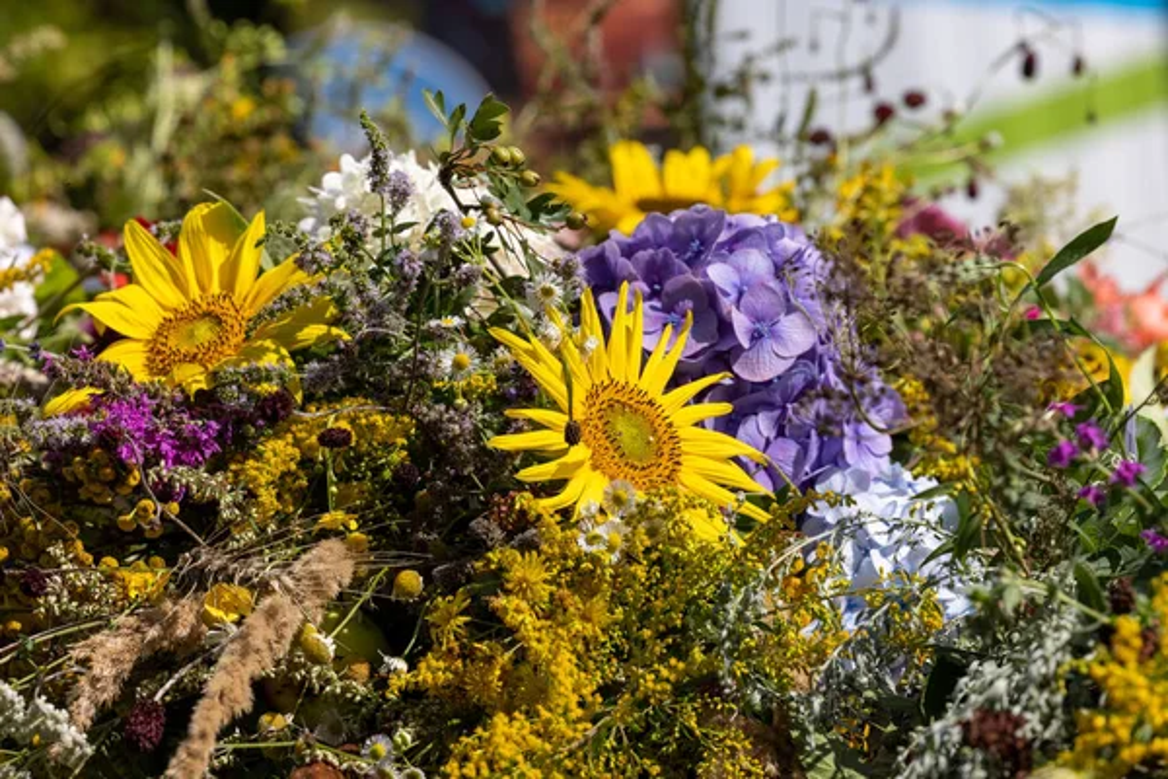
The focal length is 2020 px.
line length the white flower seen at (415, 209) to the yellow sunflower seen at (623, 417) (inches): 6.2
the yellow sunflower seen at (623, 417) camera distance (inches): 33.3
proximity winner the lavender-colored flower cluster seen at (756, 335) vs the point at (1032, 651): point at (1032, 651)
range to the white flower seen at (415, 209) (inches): 36.5
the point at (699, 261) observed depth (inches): 36.2
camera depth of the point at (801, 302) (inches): 35.5
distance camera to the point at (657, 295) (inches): 36.0
